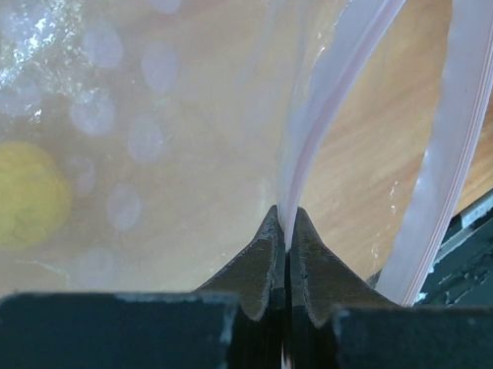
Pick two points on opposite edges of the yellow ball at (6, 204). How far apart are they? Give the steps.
Physical span ≈ 7.2 cm
Opposite edges: (6, 142), (6, 249)
Apparent span = 249 − 142 = 107 px
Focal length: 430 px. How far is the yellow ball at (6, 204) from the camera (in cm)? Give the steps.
Depth = focal length × physical span ÷ apparent span = 430 × 7.2 ÷ 107 = 28.9 cm
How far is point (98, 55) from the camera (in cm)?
30.0
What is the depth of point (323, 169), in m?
0.358
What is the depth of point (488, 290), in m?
0.413
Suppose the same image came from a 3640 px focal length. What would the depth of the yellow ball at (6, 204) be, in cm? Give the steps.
Depth = focal length × physical span ÷ apparent span = 3640 × 7.2 ÷ 107 = 244.9 cm
